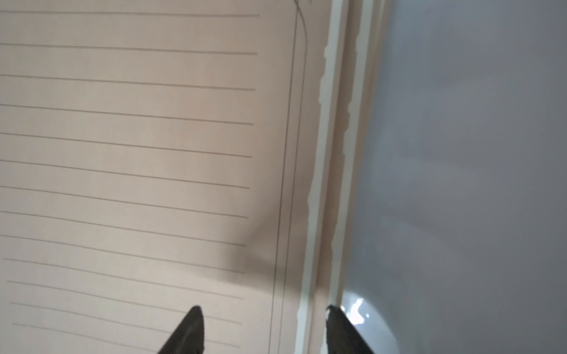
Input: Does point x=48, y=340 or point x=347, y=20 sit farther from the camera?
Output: point x=48, y=340
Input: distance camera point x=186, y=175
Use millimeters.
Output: 98 millimeters
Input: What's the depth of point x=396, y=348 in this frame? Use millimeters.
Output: 101 millimeters
